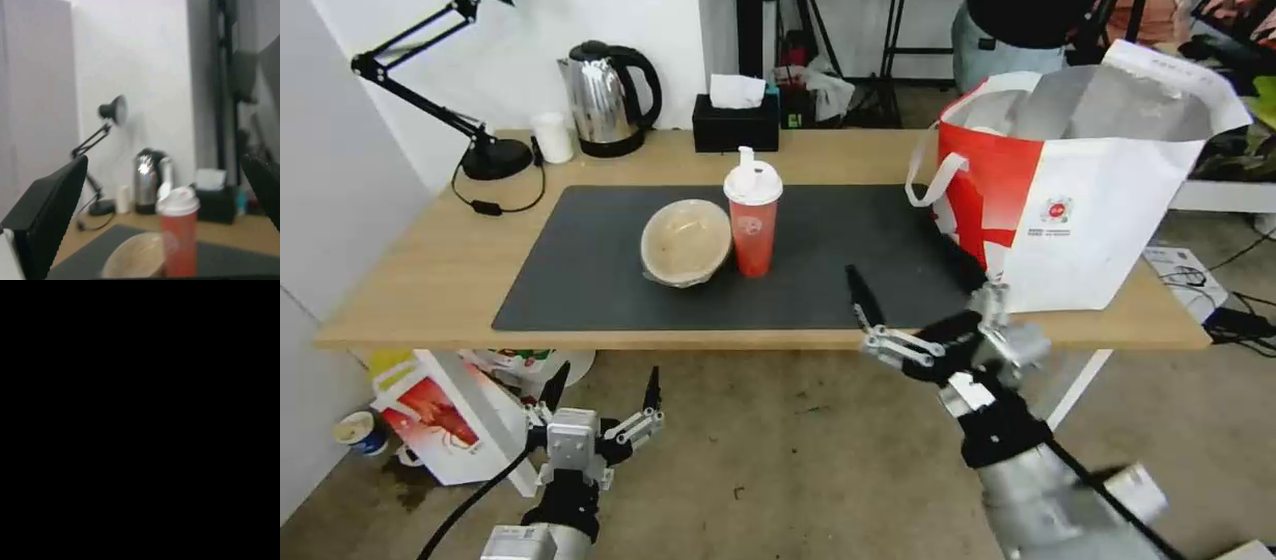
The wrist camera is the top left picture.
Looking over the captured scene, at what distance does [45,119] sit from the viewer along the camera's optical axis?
127.2cm

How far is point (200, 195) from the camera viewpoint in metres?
0.786

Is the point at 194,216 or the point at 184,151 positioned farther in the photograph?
the point at 184,151

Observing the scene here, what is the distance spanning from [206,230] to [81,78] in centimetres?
109.8

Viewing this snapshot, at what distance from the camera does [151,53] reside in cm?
102.0

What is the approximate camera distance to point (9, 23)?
1157 mm

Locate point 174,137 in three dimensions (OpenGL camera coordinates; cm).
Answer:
(17.7, 1.0, -97.7)

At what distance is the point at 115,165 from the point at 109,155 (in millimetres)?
66

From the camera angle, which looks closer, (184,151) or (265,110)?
(184,151)

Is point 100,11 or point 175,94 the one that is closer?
point 175,94

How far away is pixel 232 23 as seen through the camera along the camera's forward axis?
752 mm

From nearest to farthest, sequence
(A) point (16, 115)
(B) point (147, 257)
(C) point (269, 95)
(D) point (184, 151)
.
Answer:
1. (B) point (147, 257)
2. (D) point (184, 151)
3. (A) point (16, 115)
4. (C) point (269, 95)

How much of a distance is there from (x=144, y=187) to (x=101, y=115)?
347 millimetres

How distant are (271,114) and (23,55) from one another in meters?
3.002

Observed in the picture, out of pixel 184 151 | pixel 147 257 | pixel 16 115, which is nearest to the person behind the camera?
pixel 147 257

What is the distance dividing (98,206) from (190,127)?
57.0cm

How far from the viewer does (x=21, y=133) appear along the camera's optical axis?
119.5cm

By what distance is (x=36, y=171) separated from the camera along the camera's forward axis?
1246 mm

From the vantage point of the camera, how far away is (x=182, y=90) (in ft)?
3.060

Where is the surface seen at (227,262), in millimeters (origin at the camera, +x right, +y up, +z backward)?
(252, -266, -534)

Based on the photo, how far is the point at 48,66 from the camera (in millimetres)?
1287

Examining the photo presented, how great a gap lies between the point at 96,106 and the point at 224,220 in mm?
931

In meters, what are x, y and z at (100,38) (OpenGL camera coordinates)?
(-0.253, 0.491, -1.234)
